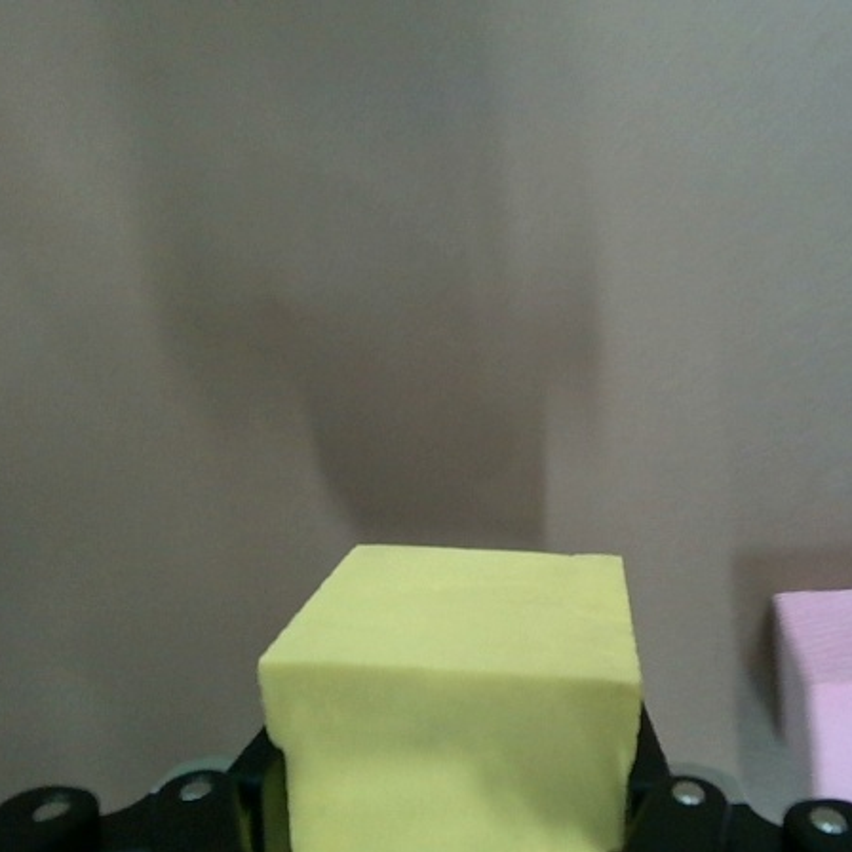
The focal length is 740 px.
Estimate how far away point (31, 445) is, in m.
0.288
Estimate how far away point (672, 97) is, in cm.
22.1
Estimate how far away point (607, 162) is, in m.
0.229
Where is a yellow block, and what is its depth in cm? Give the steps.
Position in the image: (451, 689)
Endpoints: (269, 729), (636, 729)
Size in the image = 636 - 269 = 367 px
Real size: about 6.1 cm
Depth = focal length * real size / size in the image = 740 * 6.1 / 367 = 12.3 cm
